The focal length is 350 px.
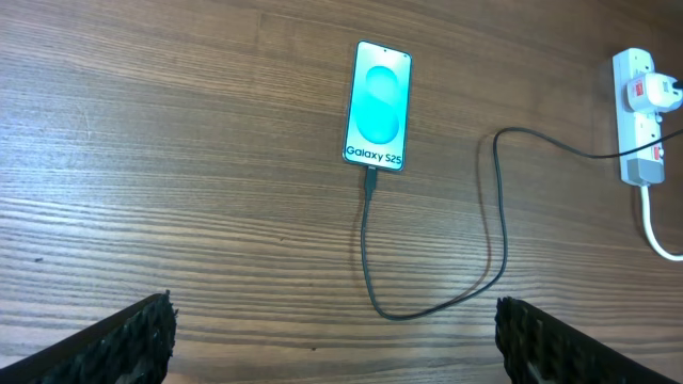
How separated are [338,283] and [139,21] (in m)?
0.325

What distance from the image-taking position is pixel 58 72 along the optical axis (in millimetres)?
307

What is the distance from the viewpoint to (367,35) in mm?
408

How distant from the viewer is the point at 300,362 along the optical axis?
0.331 meters

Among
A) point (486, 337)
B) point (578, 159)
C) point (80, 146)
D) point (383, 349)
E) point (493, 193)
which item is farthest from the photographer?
point (578, 159)

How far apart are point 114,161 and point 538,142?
1.624 feet

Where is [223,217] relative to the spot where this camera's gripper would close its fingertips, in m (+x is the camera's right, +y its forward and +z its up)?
(-0.112, 0.235, 0.011)

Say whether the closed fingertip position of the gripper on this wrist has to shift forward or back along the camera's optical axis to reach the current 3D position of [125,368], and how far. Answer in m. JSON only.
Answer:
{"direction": "back", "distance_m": 0.017}

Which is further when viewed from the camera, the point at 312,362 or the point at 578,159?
the point at 578,159

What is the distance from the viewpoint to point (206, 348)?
0.310 meters

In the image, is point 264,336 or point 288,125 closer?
point 264,336

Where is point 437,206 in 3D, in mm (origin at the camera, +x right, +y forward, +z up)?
(110, 401, -15)

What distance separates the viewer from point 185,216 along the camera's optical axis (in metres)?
0.320

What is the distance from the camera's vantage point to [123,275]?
298mm

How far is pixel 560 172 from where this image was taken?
1.532 feet

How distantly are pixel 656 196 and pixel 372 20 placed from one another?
498 mm

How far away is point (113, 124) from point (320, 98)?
0.658 ft

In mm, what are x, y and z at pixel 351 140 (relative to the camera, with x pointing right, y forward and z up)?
(10, 374, 57)

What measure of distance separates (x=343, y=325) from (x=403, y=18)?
0.368 meters

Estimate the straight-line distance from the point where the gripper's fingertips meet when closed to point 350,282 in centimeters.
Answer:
26.9

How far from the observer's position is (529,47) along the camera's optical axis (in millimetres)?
485

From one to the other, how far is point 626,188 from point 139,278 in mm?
633

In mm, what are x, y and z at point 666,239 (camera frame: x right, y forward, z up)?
(482, 508, -69)

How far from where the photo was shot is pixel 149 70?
12.98 inches

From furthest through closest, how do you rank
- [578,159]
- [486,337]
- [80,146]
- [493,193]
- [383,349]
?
[578,159] > [493,193] > [486,337] > [383,349] > [80,146]

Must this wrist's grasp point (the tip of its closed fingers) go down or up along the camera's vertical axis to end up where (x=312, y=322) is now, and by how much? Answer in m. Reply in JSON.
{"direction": "down", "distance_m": 0.094}

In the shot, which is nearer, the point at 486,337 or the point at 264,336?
the point at 264,336
